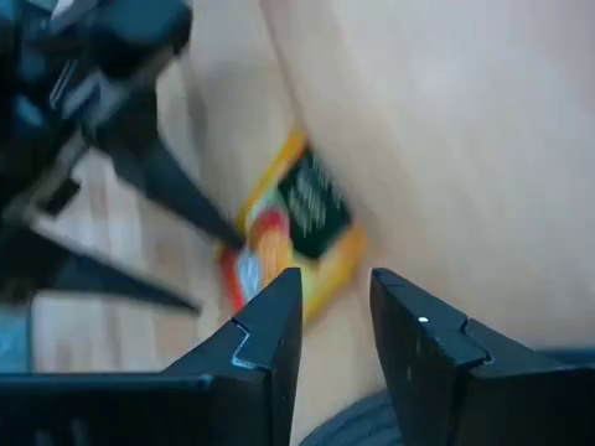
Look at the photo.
1. What's the z-distance of pixel x=133, y=149 from the camera? No need to be exact.
About 17 centimetres.
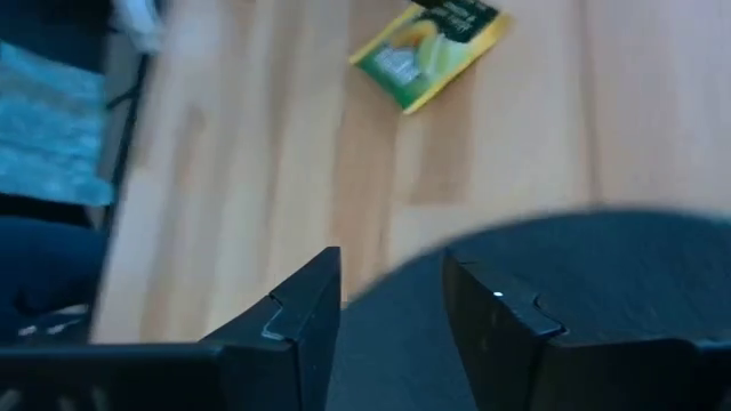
2. What's the z-distance of pixel x=238, y=104 from the camera? No need to be exact.
About 30 centimetres.
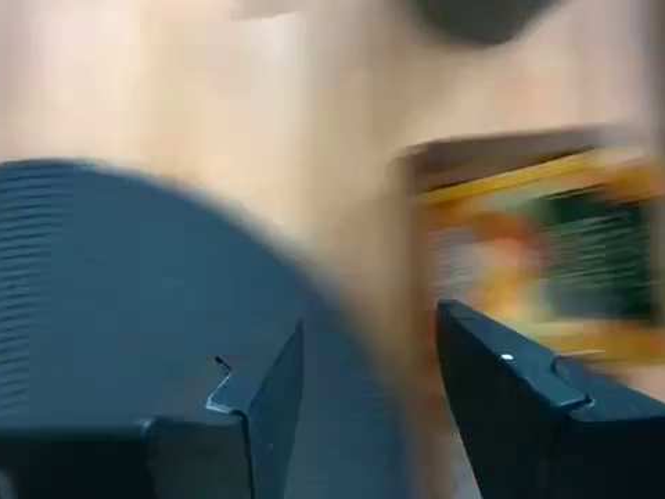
3. What's the z-distance of pixel x=413, y=478 from the camera? No need to be exact.
About 20 centimetres.
